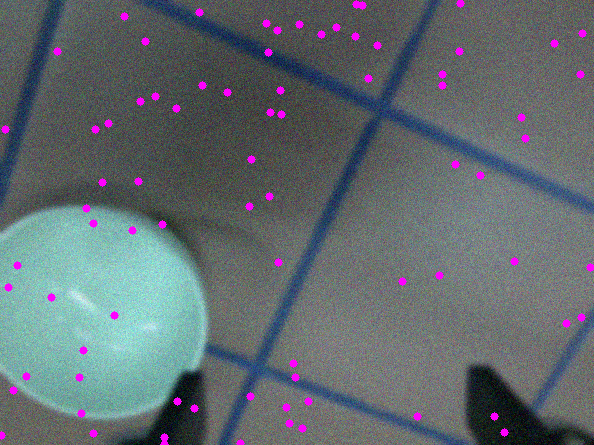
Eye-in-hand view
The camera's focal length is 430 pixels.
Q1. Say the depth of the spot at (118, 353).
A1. Around 0.338 m.

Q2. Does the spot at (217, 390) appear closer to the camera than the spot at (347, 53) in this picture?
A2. no

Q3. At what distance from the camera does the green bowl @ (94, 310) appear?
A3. That's 0.337 m.

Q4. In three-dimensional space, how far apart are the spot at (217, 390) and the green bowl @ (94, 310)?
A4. That's roughly 0.121 m.

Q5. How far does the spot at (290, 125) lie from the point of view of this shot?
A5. Looks like 0.317 m.

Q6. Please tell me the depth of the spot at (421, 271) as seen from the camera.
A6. 0.344 m from the camera.

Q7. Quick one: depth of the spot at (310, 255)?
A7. The spot at (310, 255) sits about 0.340 m away.

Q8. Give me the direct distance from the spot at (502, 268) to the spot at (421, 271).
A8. The distance is about 0.065 m.

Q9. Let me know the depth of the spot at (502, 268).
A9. Around 0.344 m.

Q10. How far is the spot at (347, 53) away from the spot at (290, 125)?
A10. Best guess: 0.065 m.

